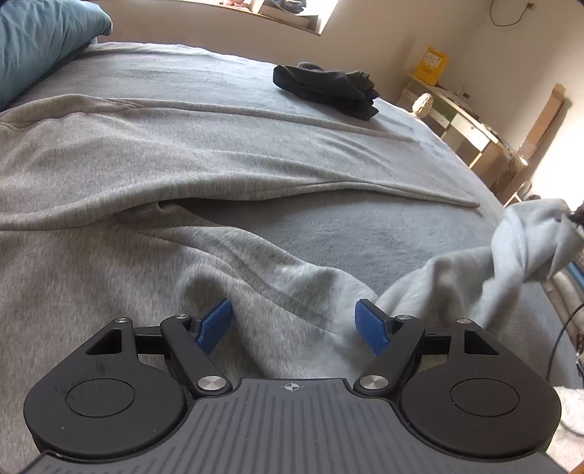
The distance from the camera to the bed near (365, 233) comes out to 27.9 cm.
Relative to the camera, the grey sweatpants near (183, 175) sit at a depth of 20.1 cm.
Between the spot at (150, 198) and the spot at (76, 257), the greater distance from the camera belongs to the spot at (150, 198).
Of the spot at (424, 74) and the spot at (316, 106), the one in front from the camera's view is the spot at (316, 106).
